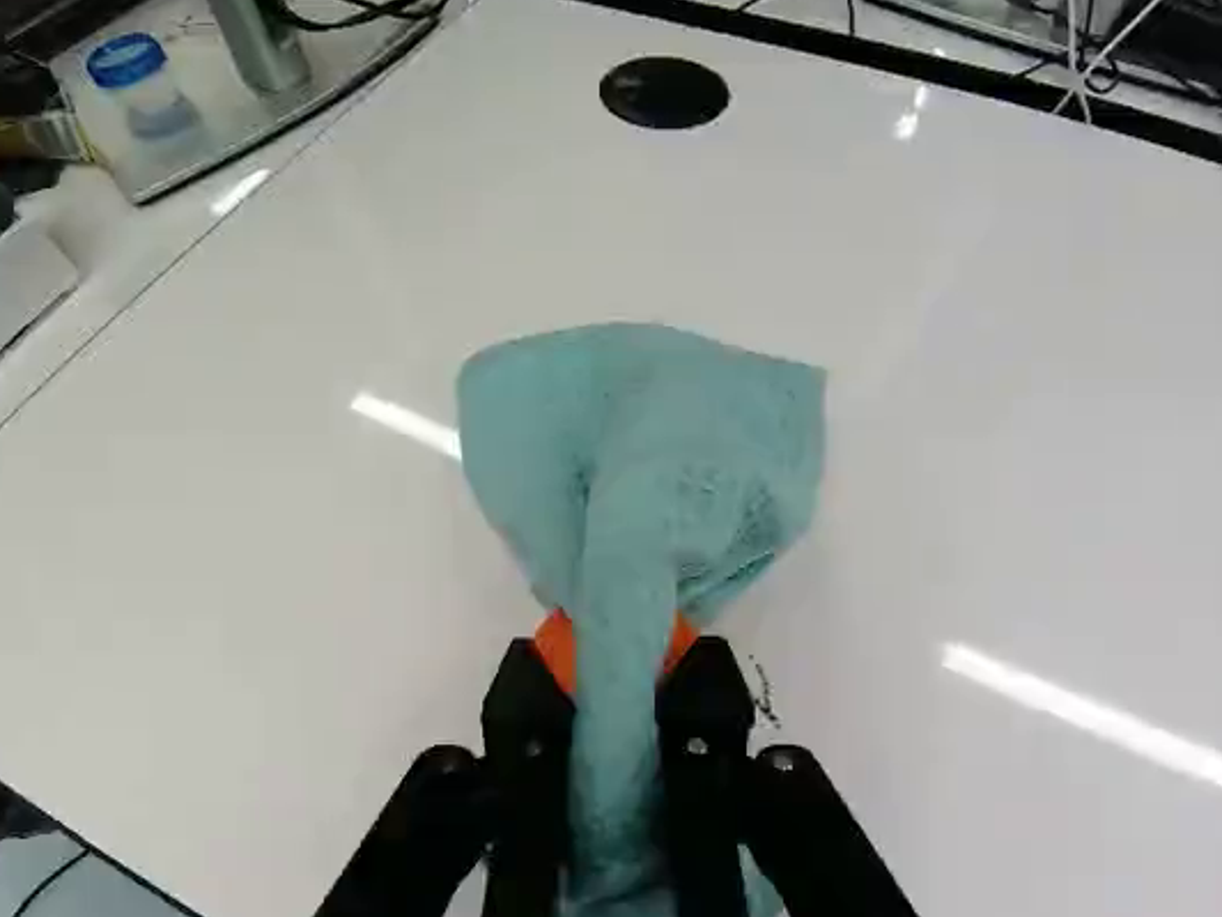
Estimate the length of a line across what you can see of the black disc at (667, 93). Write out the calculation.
True size ≈ 8.8 cm
Opposite edges: (600, 93), (729, 93)
Size in the image = 729 − 600 = 129 px
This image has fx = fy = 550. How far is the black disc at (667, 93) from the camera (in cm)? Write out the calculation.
Depth = focal length × true size / size in the image = 550 × 8.8 / 129 = 37.5 cm
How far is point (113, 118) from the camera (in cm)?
43.4
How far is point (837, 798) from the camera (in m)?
0.12
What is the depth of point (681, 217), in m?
0.32
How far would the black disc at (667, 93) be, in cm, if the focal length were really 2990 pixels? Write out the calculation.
Depth = focal length × true size / size in the image = 2990 × 8.8 / 129 = 204.0 cm
